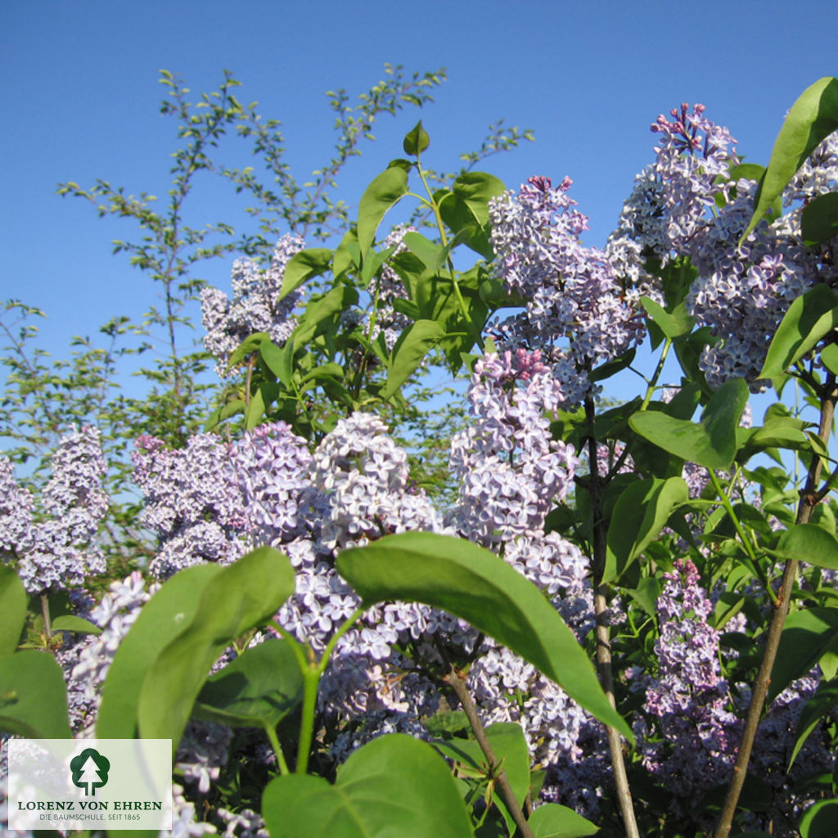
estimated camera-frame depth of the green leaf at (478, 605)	11.2 inches.
